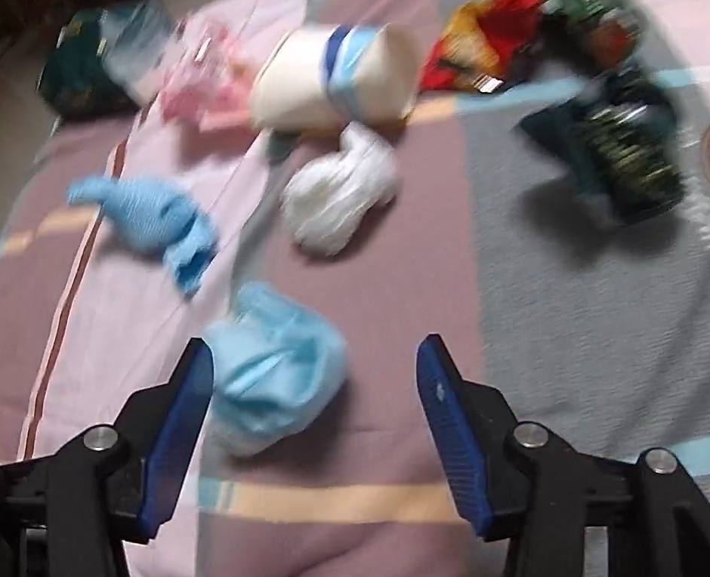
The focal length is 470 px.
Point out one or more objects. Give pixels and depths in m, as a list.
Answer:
- white wad [338,193]: 0.209 m
- blue rag [152,216]: 0.248 m
- cup [334,87]: 0.228 m
- blue mask [273,382]: 0.152 m
- cloth [628,344]: 0.162 m

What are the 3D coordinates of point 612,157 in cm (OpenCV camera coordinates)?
(10.0, -4.7, 15.5)

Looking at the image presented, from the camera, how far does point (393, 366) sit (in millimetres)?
191

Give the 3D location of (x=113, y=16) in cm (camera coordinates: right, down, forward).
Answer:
(-22.1, -24.6, 33.0)

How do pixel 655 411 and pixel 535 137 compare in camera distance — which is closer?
pixel 655 411

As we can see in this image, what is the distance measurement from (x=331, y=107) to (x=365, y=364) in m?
0.137

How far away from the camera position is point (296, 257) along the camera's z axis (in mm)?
233

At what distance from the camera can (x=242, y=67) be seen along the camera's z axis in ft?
0.922

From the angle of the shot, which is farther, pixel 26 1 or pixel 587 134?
pixel 26 1

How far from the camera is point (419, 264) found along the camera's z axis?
210 millimetres

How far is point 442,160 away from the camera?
233mm

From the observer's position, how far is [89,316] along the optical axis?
0.264 m

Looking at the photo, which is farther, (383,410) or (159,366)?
(159,366)

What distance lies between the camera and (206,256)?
0.246 meters

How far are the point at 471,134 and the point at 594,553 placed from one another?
208 millimetres

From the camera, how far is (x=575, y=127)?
0.156m

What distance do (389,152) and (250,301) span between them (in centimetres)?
12.3

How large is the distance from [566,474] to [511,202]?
16.2 centimetres
